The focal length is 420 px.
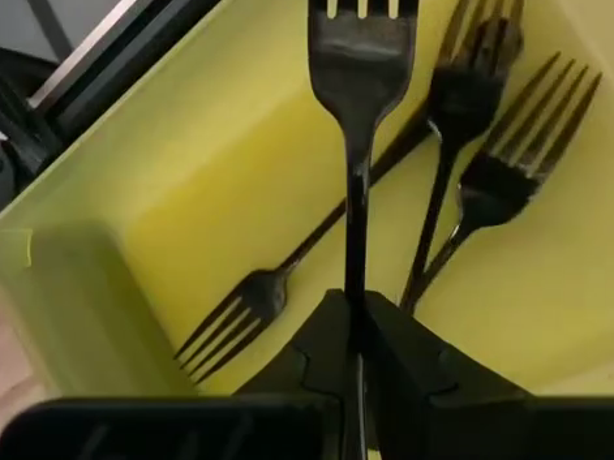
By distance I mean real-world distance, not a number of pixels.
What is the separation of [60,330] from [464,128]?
200 millimetres

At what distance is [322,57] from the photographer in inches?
3.56

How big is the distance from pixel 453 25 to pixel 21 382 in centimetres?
33.9

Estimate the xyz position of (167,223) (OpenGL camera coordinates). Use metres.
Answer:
(-0.074, 0.003, -0.227)

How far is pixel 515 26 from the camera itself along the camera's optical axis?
0.502ft

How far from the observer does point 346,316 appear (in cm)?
8.8

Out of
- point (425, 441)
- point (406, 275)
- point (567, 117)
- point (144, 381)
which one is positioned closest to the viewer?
point (425, 441)

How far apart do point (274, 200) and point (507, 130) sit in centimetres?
10.4

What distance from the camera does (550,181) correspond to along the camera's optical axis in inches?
6.25

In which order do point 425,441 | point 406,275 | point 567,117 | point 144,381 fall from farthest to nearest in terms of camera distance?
point 144,381 → point 406,275 → point 567,117 → point 425,441

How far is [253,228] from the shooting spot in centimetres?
20.8

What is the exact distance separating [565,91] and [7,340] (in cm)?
35.7

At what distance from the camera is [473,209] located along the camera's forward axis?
162 millimetres

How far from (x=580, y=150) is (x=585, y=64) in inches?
1.20

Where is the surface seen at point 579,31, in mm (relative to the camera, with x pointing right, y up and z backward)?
(97, 71, -147)

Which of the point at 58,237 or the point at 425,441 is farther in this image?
the point at 58,237

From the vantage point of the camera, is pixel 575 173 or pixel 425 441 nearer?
pixel 425 441

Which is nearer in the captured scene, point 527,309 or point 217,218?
point 527,309

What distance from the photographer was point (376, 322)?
3.32 inches

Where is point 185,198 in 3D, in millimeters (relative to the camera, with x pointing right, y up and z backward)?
(-62, 16, -220)

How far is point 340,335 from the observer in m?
0.078

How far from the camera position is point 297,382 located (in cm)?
6.1

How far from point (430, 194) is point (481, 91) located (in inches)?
1.70
